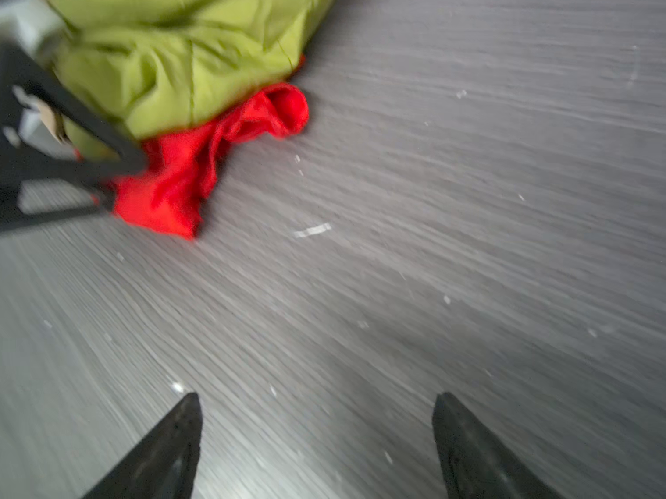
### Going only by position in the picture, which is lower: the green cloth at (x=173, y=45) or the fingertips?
The fingertips.

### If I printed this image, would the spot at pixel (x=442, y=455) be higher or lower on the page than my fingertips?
Lower.

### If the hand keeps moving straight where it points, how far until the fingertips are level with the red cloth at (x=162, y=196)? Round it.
5 in.

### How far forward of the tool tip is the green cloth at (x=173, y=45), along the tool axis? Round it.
7 in.

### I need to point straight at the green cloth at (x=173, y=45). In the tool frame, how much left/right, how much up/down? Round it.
Left by 4 in, up by 4 in.

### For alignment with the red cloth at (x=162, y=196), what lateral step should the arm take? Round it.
Left by 4 in.

